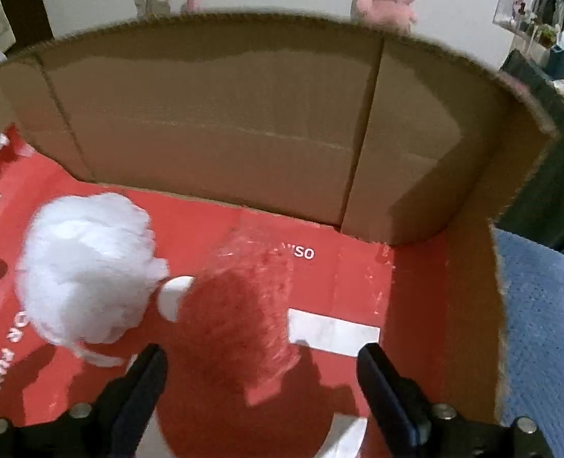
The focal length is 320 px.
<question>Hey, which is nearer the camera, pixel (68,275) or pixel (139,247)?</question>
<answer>Pixel (68,275) is the nearer one.</answer>
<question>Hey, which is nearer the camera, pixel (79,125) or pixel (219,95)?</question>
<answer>Pixel (219,95) is the nearer one.</answer>
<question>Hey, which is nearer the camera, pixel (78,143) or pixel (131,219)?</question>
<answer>Pixel (131,219) is the nearer one.</answer>
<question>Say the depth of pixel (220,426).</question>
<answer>About 13.9 centimeters from the camera.</answer>
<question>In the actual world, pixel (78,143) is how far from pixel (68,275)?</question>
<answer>approx 13.8 centimeters</answer>
